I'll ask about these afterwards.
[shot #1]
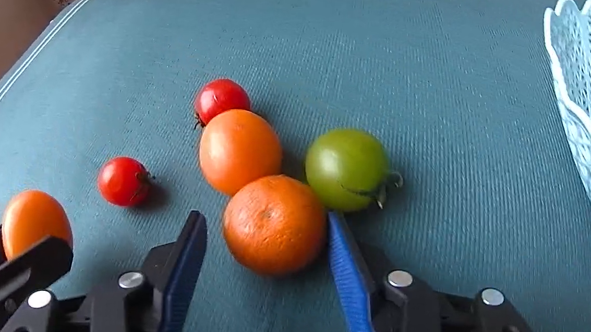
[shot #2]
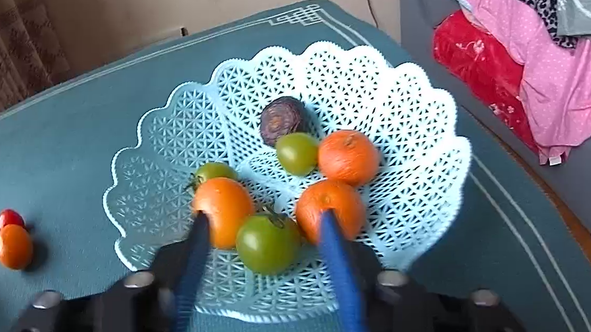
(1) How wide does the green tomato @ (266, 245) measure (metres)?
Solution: Roughly 0.034 metres.
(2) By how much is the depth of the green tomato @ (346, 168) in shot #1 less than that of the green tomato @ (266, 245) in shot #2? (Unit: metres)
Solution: 0.035 metres.
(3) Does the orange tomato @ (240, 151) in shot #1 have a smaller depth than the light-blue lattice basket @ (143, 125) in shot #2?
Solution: Yes.
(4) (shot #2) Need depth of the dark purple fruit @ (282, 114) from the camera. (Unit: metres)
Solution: Roughly 0.236 metres.
